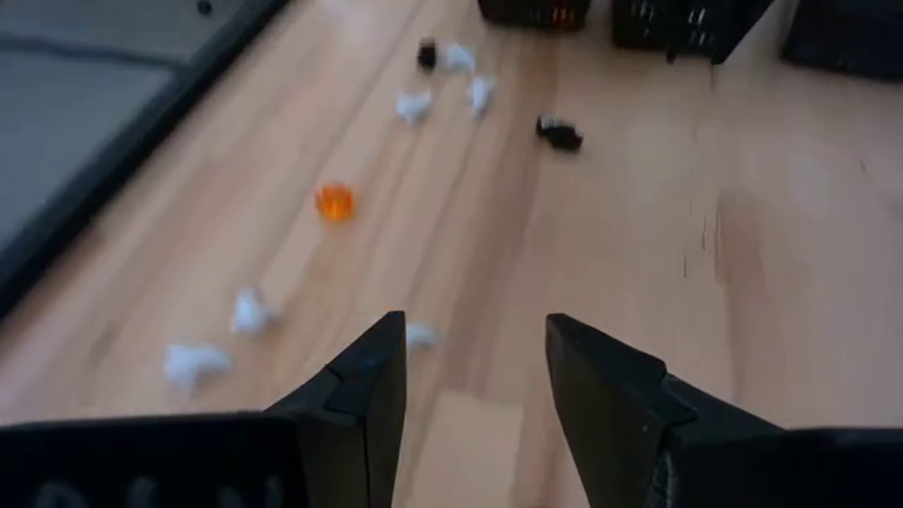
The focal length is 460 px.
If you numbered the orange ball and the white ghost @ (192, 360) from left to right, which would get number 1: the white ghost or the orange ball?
the white ghost
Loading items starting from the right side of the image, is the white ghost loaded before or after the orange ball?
after
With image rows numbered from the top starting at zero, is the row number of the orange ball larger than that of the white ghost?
no
